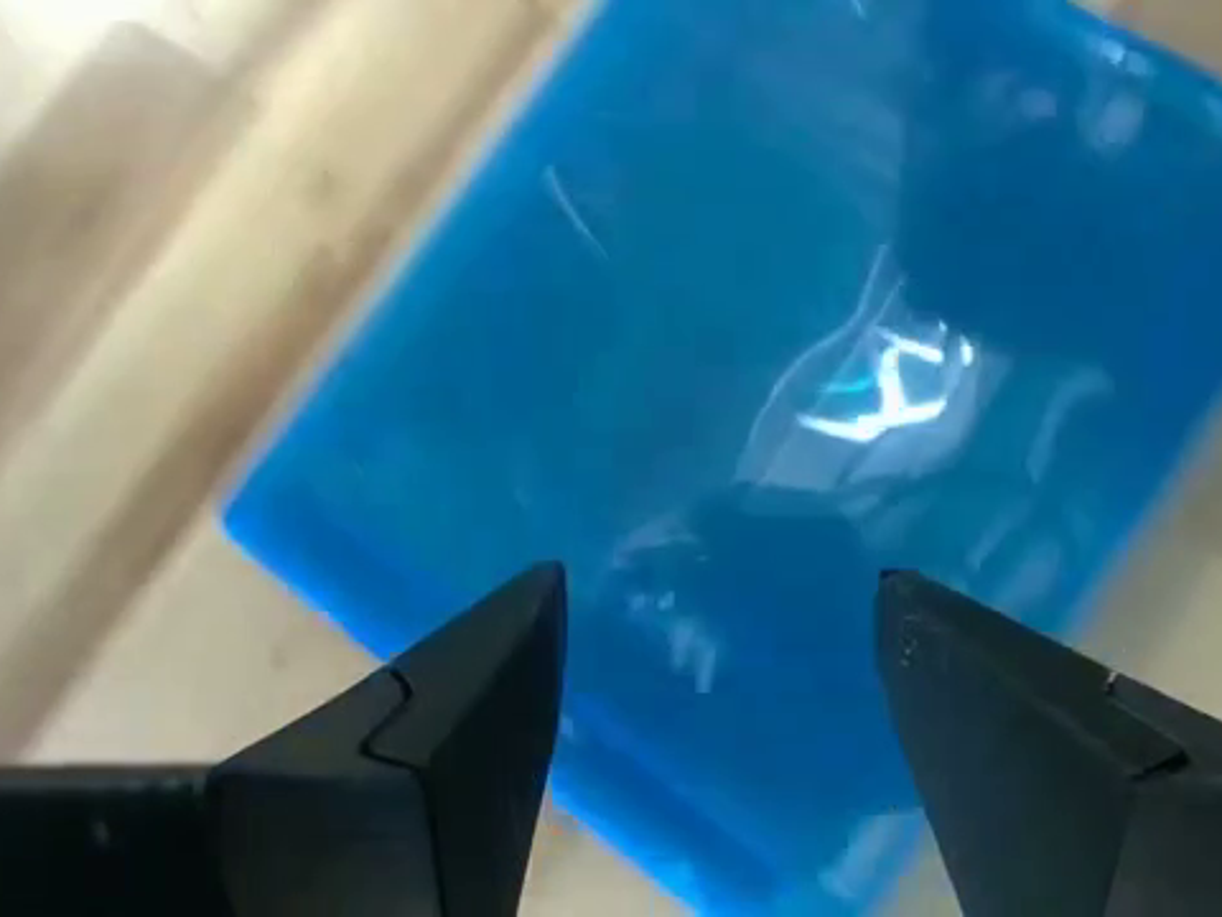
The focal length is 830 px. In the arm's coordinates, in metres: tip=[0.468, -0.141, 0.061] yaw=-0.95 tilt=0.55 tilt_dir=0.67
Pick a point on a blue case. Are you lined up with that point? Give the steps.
Blue case: pixel (826, 314)
Where the gripper would land: (723, 617)
Gap right in the picture ≈ 0.020 m
Gap up in the picture ≈ 0.058 m
Picture right, in the arm's axes = (cos(yaw), sin(yaw)) = (cos(-0.95), sin(-0.95)) = (0.582, -0.813)
Picture up, in the arm's axes = (-sin(yaw), cos(yaw)) = (0.813, 0.582)
Move = gap right × picture right + gap up × picture up = 0.020 × (0.582, -0.813) + 0.058 × (0.813, 0.582) = (0.059, 0.017) m
Target = tip + move = (0.468, -0.141) + (0.059, 0.017) = (0.527, -0.124) m
Distance to move = √(0.059² + 0.017²) = 0.061 m
Lined up (within 0.02 m)? 0.061 ≥ 0.02, so no
